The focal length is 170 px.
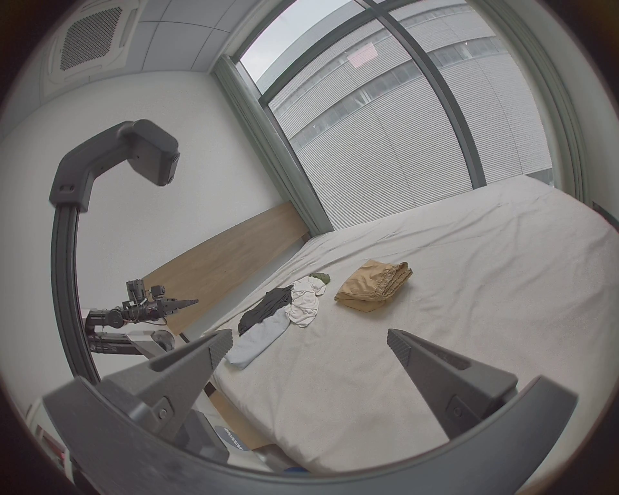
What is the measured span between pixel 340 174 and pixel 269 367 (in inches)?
59.25

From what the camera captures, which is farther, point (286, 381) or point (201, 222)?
point (201, 222)

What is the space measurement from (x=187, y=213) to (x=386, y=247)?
129.0 centimetres

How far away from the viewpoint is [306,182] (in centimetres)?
156.4

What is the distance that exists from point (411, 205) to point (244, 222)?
4.520ft

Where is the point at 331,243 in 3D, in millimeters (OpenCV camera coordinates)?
(180, -42, 1309)

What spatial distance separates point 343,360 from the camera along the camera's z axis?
376mm

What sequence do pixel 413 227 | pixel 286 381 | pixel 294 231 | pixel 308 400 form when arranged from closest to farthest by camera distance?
pixel 308 400 → pixel 286 381 → pixel 413 227 → pixel 294 231

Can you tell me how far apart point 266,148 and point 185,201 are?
938mm

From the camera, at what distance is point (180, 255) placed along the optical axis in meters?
0.90

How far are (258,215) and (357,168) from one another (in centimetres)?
95.2

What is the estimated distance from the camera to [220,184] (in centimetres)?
124.4

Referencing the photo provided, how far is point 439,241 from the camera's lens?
1.931ft

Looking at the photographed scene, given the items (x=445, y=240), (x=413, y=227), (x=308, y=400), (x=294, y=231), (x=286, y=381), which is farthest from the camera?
(x=294, y=231)

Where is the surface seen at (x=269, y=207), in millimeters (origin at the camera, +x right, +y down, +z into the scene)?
(-383, -403, 1590)

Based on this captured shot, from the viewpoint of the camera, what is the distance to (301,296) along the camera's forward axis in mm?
720

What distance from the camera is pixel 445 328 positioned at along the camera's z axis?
0.29m

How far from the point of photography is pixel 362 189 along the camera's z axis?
4.587ft

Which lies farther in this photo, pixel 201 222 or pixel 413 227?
pixel 201 222

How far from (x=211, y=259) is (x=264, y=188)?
904mm

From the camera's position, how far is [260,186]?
1559mm

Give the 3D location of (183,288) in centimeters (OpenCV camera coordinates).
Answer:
(-76.6, 24.4, 86.1)

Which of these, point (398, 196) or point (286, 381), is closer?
point (286, 381)
